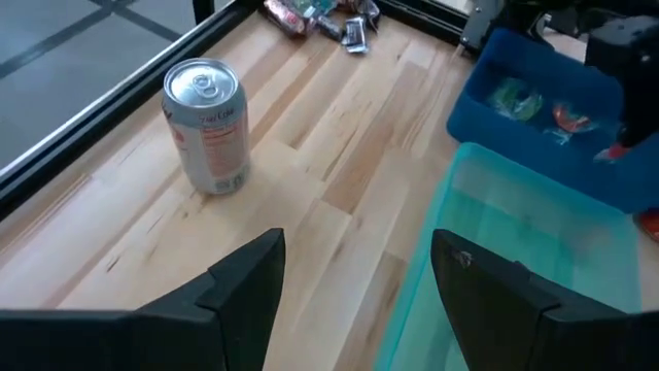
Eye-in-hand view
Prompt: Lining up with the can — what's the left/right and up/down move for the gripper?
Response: Left 10.5 cm and up 3.1 cm.

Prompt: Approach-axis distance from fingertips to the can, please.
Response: 15.5 cm.

